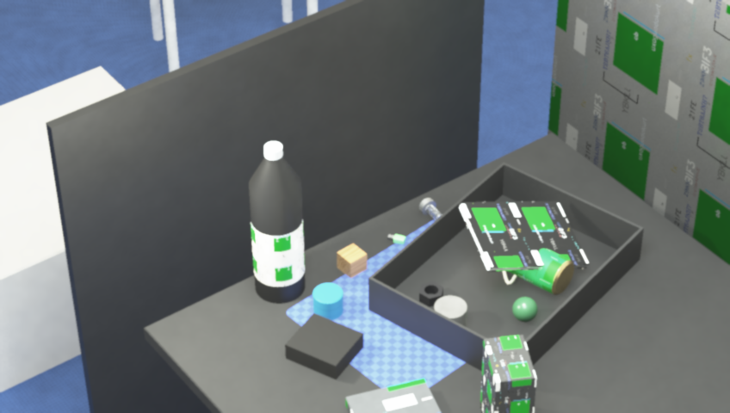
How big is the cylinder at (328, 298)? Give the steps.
True size ≈ 6.1 cm
Edge pixels: (328, 283), (328, 318)
Size in the image = 318 − 283 = 35 px
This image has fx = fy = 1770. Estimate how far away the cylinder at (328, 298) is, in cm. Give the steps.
Distance from the camera = focal length × true size / size in the image = 1770 × 6.1 / 35 = 308.5 cm
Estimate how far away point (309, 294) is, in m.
3.092
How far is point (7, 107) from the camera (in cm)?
430.7
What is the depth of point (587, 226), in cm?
319.0
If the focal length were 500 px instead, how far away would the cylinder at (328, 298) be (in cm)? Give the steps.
Distance from the camera = focal length × true size / size in the image = 500 × 6.1 / 35 = 87.1 cm
